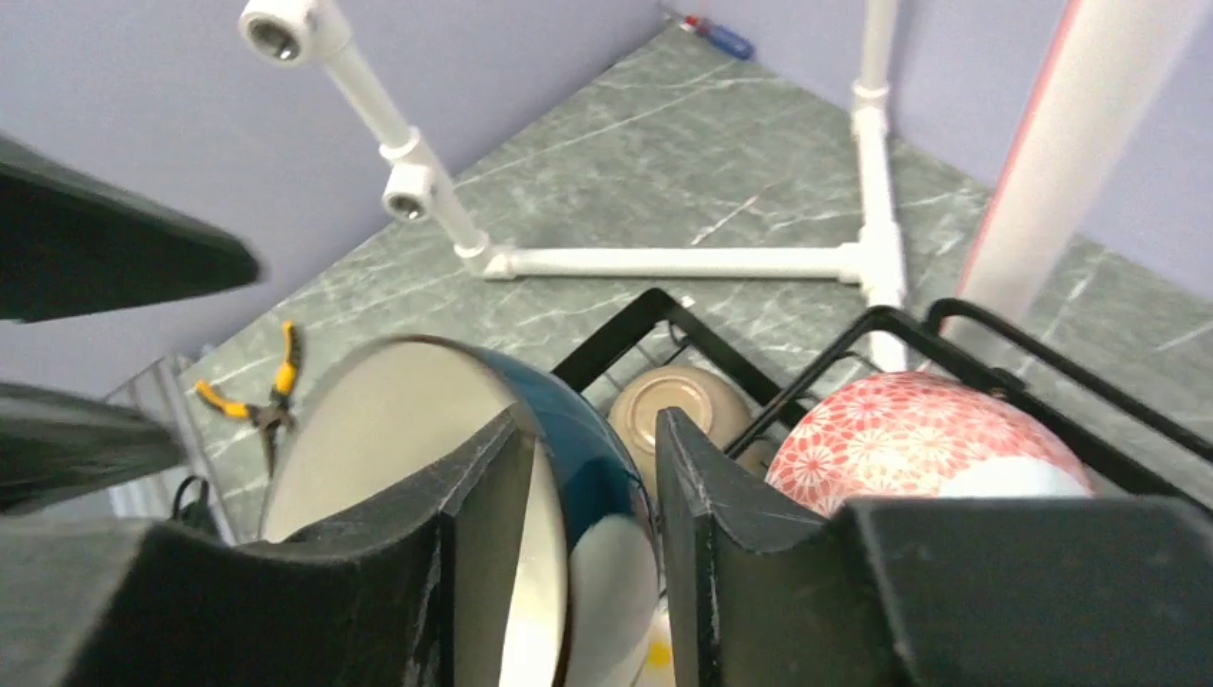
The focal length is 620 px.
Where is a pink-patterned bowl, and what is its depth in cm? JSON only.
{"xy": [907, 435], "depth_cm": 17.7}
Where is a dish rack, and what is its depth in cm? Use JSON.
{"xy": [654, 314], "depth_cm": 51.0}
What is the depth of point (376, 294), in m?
0.647
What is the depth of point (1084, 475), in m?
0.181
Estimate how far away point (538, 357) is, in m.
0.564
